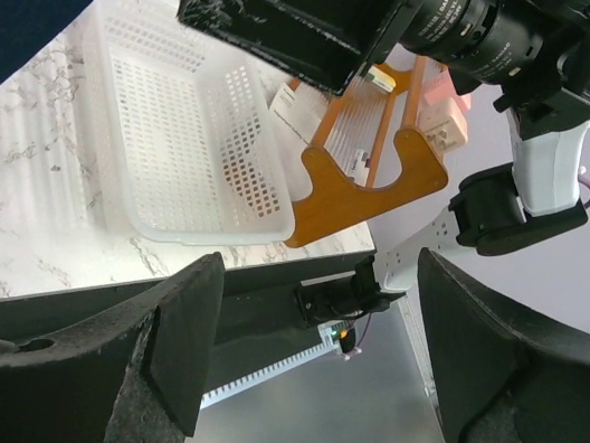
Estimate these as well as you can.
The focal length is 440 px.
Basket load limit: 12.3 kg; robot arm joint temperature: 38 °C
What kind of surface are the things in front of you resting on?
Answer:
A white, marble-patterned tabletop
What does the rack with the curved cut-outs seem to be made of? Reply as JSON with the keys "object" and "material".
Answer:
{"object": "rack with curved cut-outs", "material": "wood"}
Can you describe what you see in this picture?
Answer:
Between two dark gripper fingers, I see a white perforated basket and a brown rack on a marble-patterned table, with a black and white robot arm on the right.
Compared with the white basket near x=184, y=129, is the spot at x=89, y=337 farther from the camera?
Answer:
No.
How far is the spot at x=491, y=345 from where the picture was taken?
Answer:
About 8.4 centimeters.
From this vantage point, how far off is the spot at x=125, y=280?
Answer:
Looks like 52.9 centimeters.
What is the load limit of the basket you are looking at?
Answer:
The basket's load limit is 12.3 kg.
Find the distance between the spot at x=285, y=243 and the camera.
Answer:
Around 76.9 centimeters.
